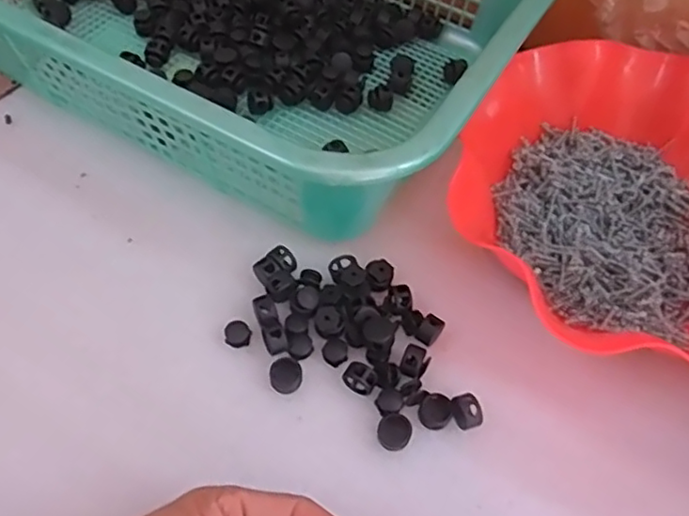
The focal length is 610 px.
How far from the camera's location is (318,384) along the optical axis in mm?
326

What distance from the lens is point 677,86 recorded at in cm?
40.5

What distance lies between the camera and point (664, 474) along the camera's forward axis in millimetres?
304

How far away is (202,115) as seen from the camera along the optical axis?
293 millimetres

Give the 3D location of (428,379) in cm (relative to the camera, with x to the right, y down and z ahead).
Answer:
(4.4, 6.4, 32.4)

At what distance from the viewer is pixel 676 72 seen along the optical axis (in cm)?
40.3

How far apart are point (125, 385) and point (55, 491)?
5.9 cm

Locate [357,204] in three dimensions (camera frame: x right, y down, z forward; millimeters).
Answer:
(7, -30, 349)

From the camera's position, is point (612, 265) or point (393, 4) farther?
point (393, 4)

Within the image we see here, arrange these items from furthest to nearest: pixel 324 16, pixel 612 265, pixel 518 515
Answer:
pixel 324 16 → pixel 612 265 → pixel 518 515

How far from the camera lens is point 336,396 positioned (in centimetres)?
32.3

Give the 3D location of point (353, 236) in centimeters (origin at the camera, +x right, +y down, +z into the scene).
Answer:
(0.6, -1.3, 37.0)

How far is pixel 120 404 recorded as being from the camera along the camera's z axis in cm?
32.3

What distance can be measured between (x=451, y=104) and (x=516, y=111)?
114 millimetres

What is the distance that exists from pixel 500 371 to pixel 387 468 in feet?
0.262

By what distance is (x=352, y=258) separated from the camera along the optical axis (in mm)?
356

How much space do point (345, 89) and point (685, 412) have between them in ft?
0.946

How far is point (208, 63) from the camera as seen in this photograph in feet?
1.420

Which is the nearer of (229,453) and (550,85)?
(229,453)

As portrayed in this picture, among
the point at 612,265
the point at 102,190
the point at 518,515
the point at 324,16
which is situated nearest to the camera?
the point at 518,515

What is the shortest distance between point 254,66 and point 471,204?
0.197 m

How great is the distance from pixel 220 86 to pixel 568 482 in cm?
32.6

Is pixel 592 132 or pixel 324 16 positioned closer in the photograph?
pixel 592 132
